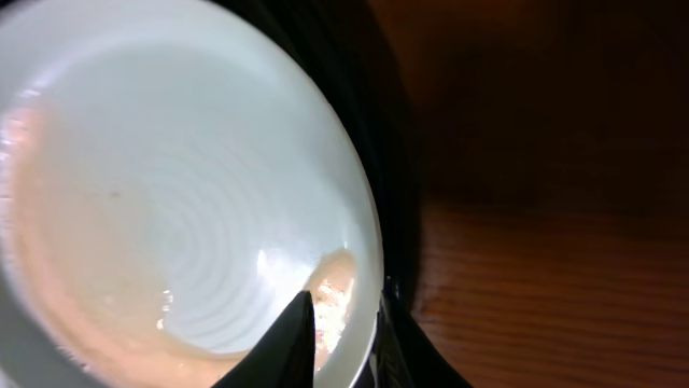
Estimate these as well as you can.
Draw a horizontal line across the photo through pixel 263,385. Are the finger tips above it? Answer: Yes.
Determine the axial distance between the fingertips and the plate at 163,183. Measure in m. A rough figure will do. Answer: Approx. 0.07 metres.
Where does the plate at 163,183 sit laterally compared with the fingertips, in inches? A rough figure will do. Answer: 3 inches left or so.
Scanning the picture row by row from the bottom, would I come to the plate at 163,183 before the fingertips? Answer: No.
